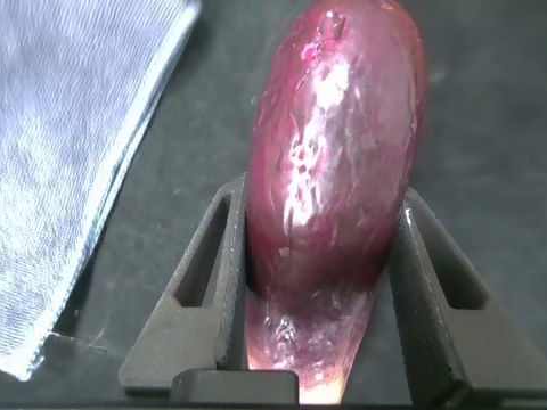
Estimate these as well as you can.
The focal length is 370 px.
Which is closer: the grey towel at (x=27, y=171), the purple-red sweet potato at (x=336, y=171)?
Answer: The purple-red sweet potato.
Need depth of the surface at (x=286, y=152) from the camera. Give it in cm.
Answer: 9.1 cm.
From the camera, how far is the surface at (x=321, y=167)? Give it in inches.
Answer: 3.5 in.
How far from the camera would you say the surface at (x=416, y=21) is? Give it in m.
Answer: 0.146 m.
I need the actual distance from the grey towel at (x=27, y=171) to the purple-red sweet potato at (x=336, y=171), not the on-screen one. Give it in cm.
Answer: 12.5 cm.
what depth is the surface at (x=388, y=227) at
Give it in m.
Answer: 0.098 m.
